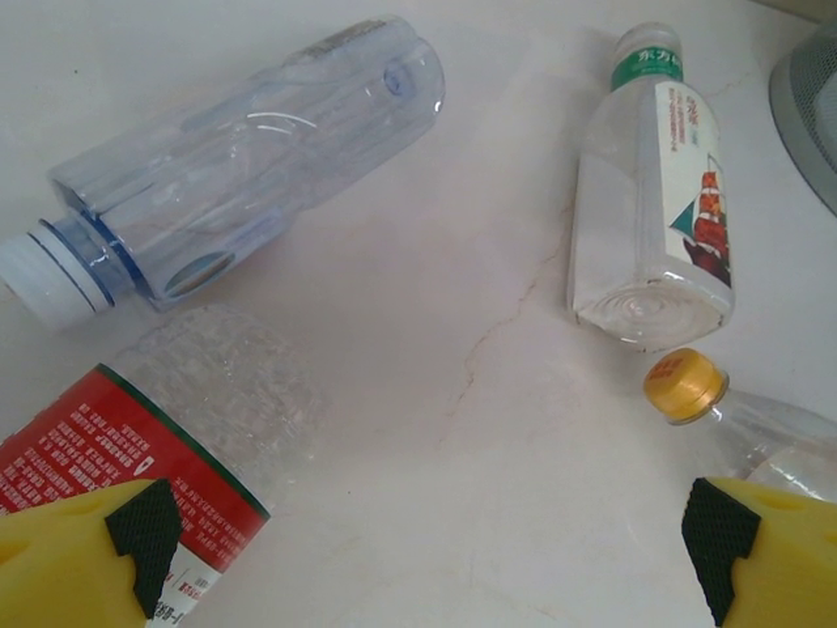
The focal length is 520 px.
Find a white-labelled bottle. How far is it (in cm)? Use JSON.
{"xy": [649, 281], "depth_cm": 20.7}
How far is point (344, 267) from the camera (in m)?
0.227
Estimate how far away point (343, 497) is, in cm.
19.2
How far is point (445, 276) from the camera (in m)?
0.243
